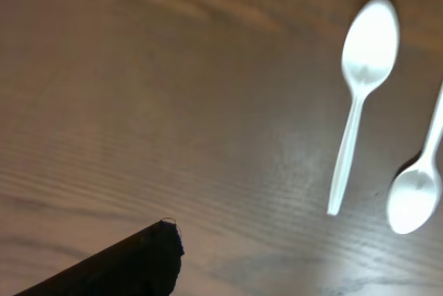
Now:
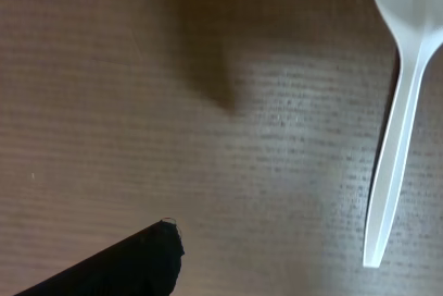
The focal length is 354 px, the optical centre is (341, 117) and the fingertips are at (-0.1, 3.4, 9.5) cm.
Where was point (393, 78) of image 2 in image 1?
[349, 107]
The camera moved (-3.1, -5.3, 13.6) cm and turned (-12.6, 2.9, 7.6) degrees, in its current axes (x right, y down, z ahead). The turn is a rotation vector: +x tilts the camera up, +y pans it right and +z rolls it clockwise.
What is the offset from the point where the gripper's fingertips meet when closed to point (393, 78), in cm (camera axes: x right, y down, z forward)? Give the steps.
Same point in image 1: (349, 107)
Lens distortion: small
Corrected for the turn = (349, 107) rotated by (12.6, -2.9, -7.6) degrees = (324, 28)
Parallax in x = 324 − 393 = -69 px
Pixels from centre = 324 − 341 = -17 px
Depth = (focal length × move right − pixels from centre × move ahead) ÷ parallax = (354 × (-3.1) − (-17) × 13.6) ÷ (-69) = (-1097.4 − (-231.2)) ÷ (-69) = -866.2 ÷ (-69) = 12.6 cm
Right of the camera = (x − centre x) × depth ÷ focal length = (393 − 341) × 12.6 ÷ 354 = 1.9 cm
Down from the camera = (y − centre y) × depth ÷ focal length = (78 − 117) × 12.6 ÷ 354 = -1.4 cm
Offset = (right, down, depth) − fingertips = (1.9, -1.4, 12.6) − (-0.1, 3.4, 9.5) = (2.0, -4.8, 3.1) cm
Between the fingers? no
